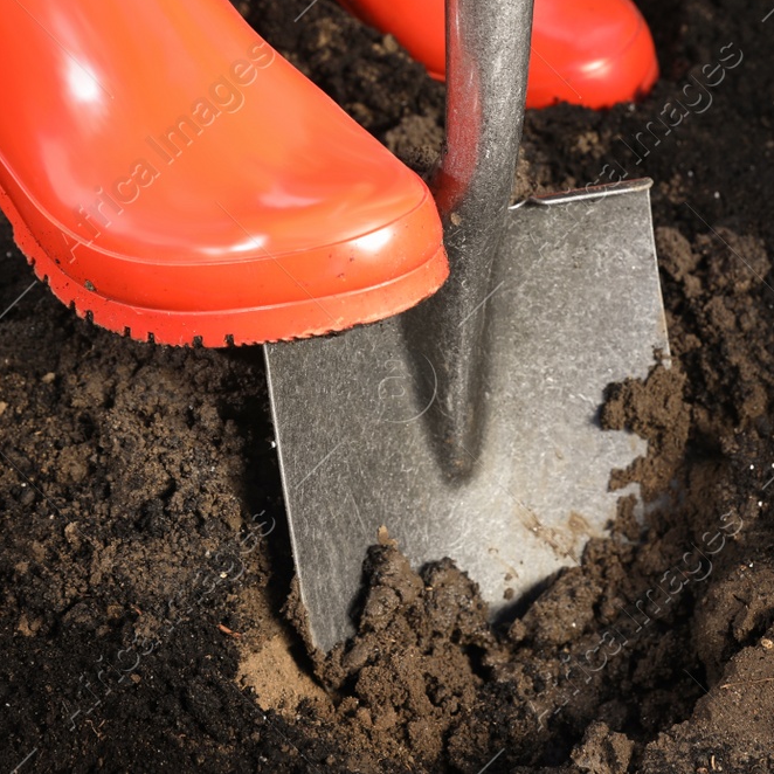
- How far away from the viewer does the rubber boot sole at [112, 309] sit?
1: 58.1 inches
2: 25.3 inches
3: 88.1 inches
4: 38.3 inches
- 4: 38.3 inches
